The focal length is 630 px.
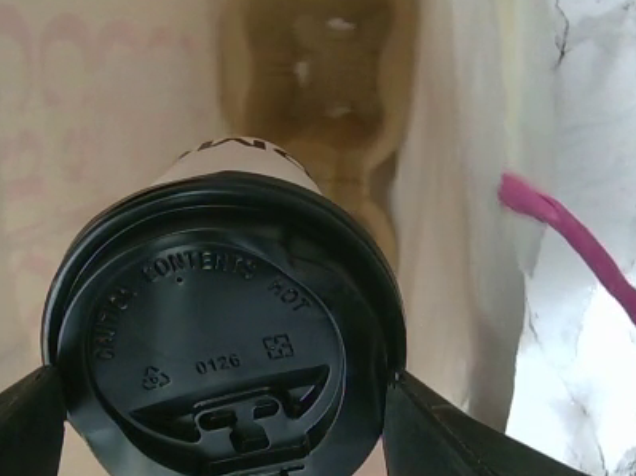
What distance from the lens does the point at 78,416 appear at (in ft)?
0.451

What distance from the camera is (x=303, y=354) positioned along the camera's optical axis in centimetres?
13.8

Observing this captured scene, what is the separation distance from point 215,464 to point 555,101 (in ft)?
0.854

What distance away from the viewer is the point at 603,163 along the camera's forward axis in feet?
1.052

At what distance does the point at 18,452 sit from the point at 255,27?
0.267 m

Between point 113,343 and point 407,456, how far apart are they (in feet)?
0.223

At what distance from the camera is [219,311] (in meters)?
0.135

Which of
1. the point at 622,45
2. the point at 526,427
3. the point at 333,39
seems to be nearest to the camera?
the point at 622,45

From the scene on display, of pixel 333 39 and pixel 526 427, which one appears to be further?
pixel 526 427

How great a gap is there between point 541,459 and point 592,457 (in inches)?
12.00

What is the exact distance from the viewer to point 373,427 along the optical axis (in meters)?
0.143

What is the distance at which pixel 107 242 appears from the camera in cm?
13.3

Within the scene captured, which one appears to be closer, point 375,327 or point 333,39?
point 375,327

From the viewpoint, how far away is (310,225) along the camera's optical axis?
0.447ft

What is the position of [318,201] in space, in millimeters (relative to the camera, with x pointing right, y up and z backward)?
(0, 8, -138)

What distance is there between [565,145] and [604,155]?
1.9cm

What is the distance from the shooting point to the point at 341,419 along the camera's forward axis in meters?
0.141

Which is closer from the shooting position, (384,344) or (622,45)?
(384,344)

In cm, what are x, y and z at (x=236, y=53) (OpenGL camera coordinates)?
(-4.3, 9.5, -33.1)

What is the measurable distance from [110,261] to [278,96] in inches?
9.40

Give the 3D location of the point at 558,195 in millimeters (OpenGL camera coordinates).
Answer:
(122, 21, -335)

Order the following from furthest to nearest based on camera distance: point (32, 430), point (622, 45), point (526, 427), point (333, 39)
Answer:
1. point (526, 427)
2. point (333, 39)
3. point (622, 45)
4. point (32, 430)

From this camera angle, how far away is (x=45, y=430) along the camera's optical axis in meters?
0.117
